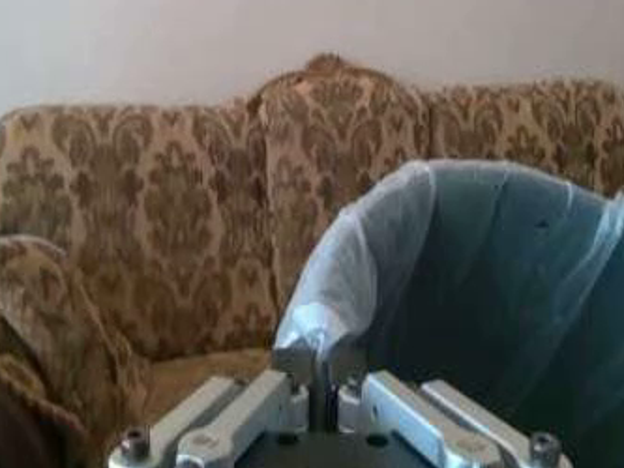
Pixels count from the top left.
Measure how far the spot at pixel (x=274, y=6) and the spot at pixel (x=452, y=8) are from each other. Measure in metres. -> ~0.67 meters
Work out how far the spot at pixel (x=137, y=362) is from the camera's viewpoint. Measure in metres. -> ~1.43 meters
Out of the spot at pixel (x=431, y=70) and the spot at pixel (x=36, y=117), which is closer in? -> The spot at pixel (x=36, y=117)
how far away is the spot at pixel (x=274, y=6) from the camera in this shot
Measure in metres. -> ~1.97 meters
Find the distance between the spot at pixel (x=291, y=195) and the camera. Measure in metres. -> ~1.73 meters
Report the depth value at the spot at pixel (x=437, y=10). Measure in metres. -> ~2.17 meters
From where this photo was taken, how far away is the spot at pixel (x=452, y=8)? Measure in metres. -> ~2.19 meters
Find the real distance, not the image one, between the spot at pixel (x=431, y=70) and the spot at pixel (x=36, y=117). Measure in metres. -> ~1.34 meters
